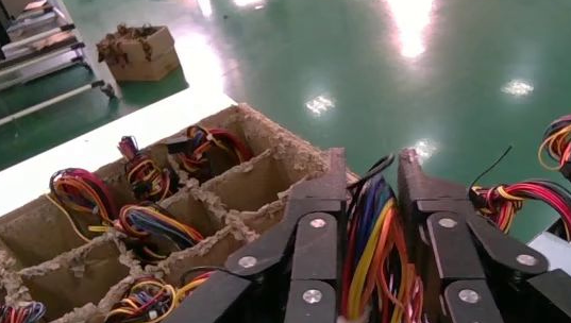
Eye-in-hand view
How far off is the spot at (65,101) from whoever took this picture in m? 3.33 meters
So how far is the spot at (113,10) from the spot at (269,92) in m? 2.80 meters
does the spot at (269,92) exceed 6 meters in distance from the camera
True or false? False
